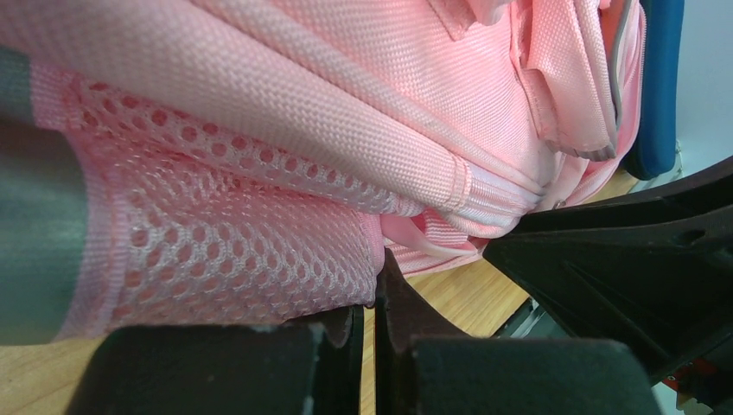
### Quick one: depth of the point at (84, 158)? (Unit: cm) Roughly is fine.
Roughly 6 cm from the viewpoint.

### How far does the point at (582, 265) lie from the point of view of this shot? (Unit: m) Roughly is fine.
It's 0.15 m away.

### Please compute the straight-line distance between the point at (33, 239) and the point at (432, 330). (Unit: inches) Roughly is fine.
~3 in

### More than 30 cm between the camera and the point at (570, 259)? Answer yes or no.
no

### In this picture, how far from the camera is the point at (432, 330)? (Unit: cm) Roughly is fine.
I'd estimate 8 cm.

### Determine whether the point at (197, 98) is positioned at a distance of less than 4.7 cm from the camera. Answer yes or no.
no

